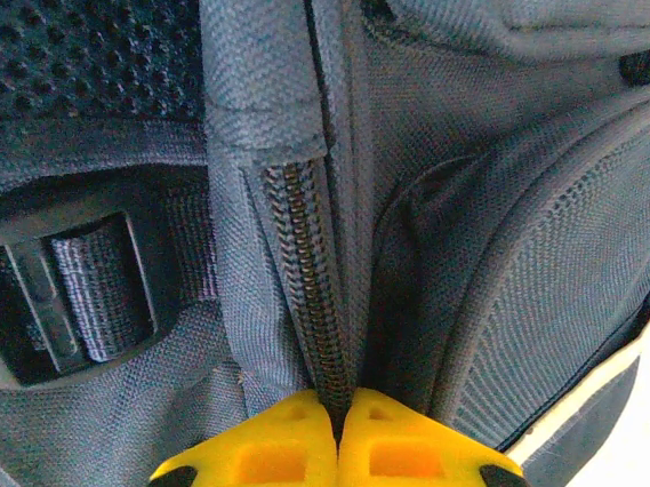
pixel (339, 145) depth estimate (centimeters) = 7.2
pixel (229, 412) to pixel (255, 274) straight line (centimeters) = 5.8
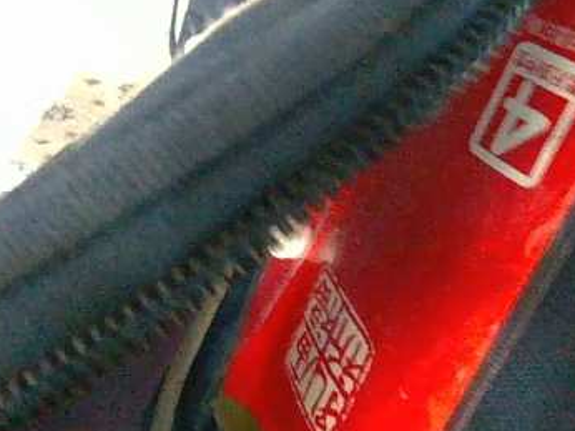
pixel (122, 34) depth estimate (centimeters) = 52.9
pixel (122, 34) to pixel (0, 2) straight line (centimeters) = 8.9
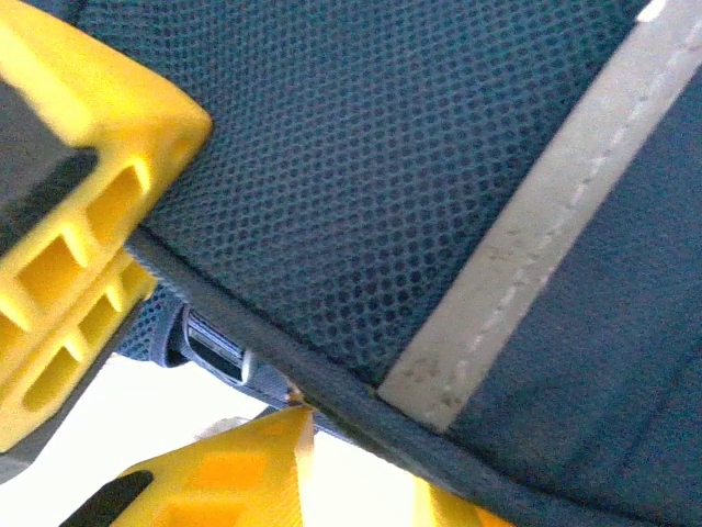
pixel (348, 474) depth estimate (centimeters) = 20.0
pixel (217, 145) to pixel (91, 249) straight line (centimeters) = 2.6
